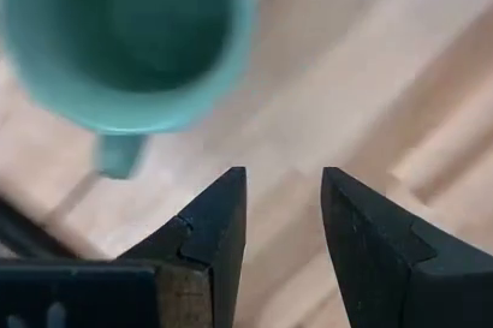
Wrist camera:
Suppose a sheet of paper hides the photo's right half. Would most of the handle be hidden?
=> no
Would turning the camera to the right make the teal mug drift toward the edge of the frame?
=> yes
To line up the gripper with the teal mug, which way, right or left, should the teal mug be moved in the camera's view?
=> right
With scissors working down from the picture's top, which of the handle or the teal mug do they reach first?
=> the teal mug
